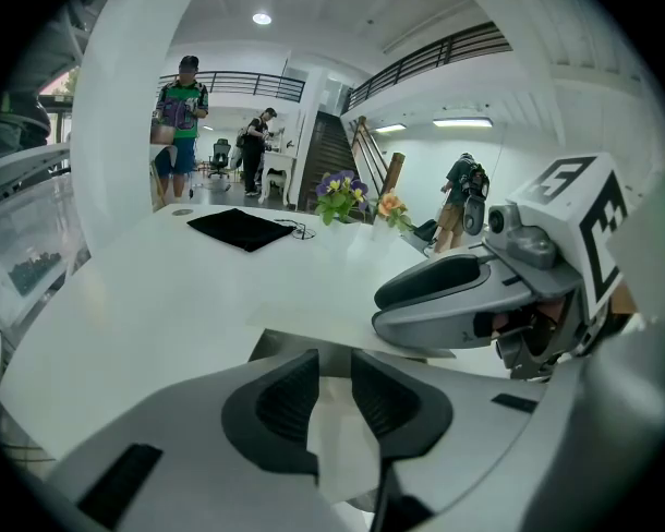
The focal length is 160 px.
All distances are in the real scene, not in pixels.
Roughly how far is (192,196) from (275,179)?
141.3 cm

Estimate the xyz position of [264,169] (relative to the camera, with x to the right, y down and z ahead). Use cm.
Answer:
(-98.2, -139.8, 208.9)

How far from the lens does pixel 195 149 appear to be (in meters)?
3.347

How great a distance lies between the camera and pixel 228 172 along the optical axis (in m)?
3.676

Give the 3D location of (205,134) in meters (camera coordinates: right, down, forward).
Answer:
(-3.569, -3.721, 3.216)

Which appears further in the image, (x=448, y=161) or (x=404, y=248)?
(x=448, y=161)

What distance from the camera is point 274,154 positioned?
1.990 m

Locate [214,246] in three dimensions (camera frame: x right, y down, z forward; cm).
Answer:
(-20.5, -3.4, 24.9)

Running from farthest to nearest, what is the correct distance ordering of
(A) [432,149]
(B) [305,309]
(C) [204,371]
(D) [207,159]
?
(D) [207,159] > (A) [432,149] > (B) [305,309] > (C) [204,371]

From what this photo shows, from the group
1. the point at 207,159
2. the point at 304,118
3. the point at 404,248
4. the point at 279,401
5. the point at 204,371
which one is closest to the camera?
the point at 279,401

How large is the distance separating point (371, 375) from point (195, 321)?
6.61 inches

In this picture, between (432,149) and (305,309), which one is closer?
(305,309)

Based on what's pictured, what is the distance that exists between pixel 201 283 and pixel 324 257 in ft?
0.668

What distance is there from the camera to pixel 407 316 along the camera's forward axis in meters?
0.092

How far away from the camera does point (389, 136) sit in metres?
3.611

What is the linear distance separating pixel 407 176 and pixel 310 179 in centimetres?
244.6

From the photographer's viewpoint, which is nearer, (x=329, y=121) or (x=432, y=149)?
(x=432, y=149)

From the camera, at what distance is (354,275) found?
0.281 m

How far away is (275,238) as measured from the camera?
321 mm

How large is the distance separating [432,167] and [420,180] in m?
0.367

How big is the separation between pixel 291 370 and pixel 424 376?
2.62 inches

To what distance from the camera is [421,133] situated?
2.811 meters

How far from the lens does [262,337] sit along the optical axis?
0.143m
